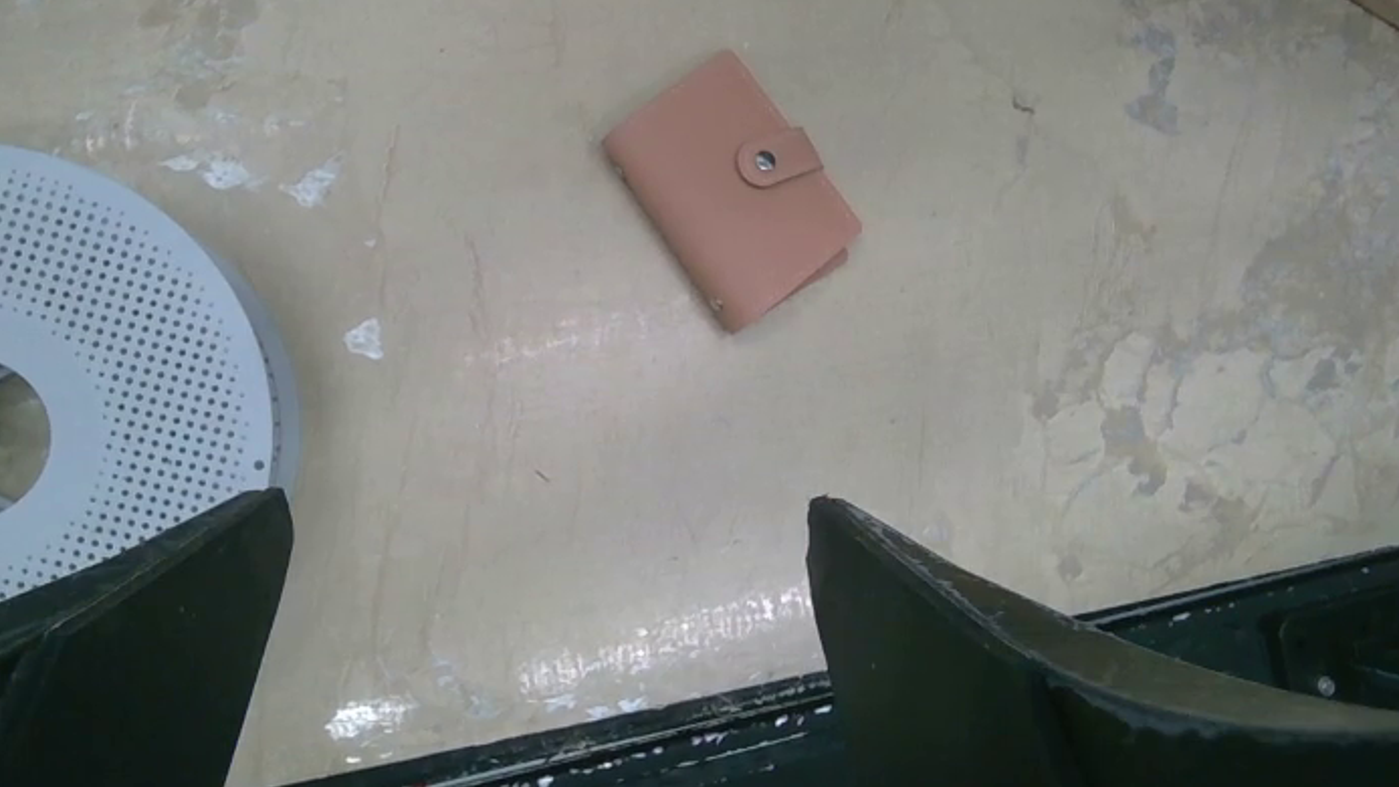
| the pinkish-tan leather card holder @ <717, 162> span across | 0.08 meters. |
